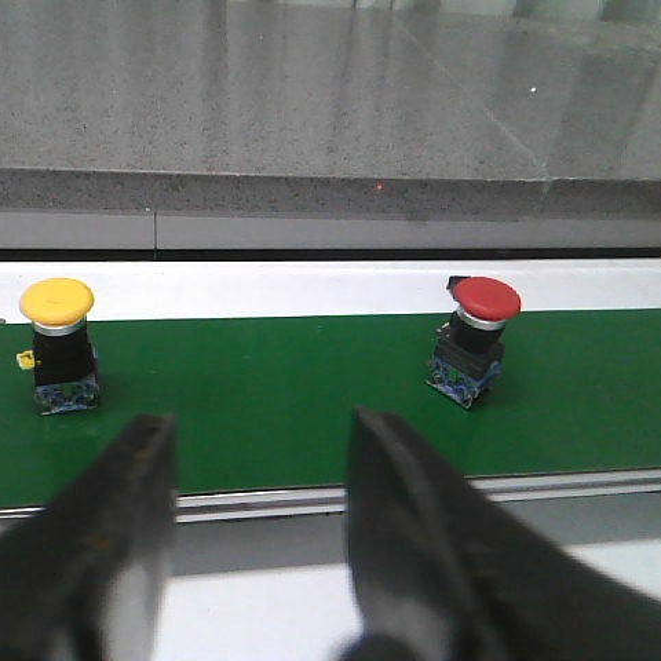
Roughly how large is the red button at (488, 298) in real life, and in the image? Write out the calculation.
Real size ≈ 3.8 cm
Edges: (455, 298), (519, 298)
Size in pixels = 519 − 455 = 64 px
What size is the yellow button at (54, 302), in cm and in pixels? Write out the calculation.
Real size ≈ 3.7 cm
Edges: (21, 302), (92, 302)
Size in pixels = 92 − 21 = 71 px
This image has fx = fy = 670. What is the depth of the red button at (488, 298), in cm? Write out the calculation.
Depth = focal length × real size / size in pixels = 670 × 3.8 / 64 = 39.8 cm
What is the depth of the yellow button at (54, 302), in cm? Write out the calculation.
Depth = focal length × real size / size in pixels = 670 × 3.7 / 71 = 34.9 cm
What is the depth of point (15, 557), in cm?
7.2
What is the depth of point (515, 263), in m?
0.692
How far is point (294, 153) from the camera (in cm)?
64.6
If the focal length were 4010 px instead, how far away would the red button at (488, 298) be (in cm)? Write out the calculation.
Depth = focal length × real size / size in pixels = 4010 × 3.8 / 64 = 238.1 cm
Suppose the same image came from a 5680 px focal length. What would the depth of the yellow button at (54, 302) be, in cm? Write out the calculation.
Depth = focal length × real size / size in pixels = 5680 × 3.7 / 71 = 296.0 cm
